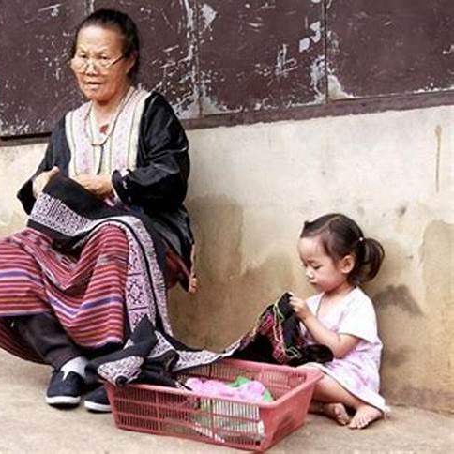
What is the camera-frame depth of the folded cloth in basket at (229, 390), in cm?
578.9
